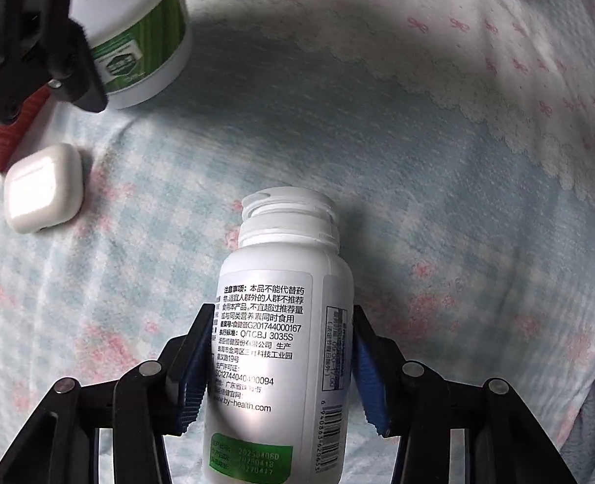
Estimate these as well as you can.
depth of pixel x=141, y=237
0.140 meters
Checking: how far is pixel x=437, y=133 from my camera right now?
0.156 meters
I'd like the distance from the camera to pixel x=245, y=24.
0.142 meters
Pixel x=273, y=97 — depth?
0.146 meters
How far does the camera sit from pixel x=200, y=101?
0.141 meters
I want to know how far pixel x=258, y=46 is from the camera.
0.144 meters
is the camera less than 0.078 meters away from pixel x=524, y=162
No
